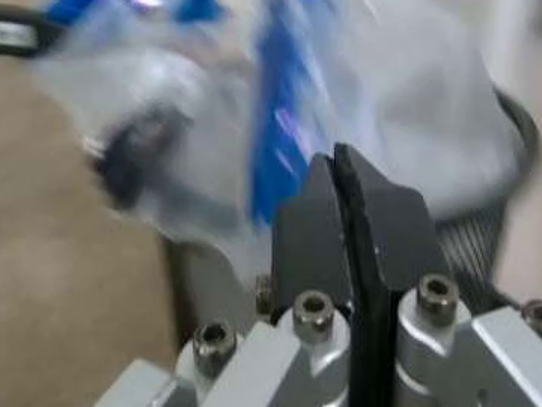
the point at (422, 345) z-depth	8.3 cm
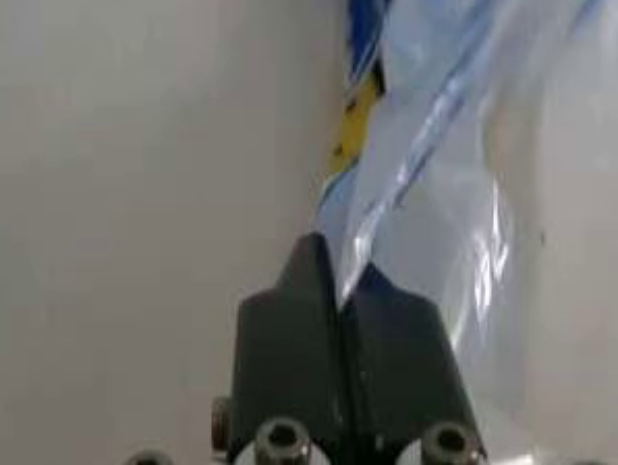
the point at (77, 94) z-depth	37.4 cm
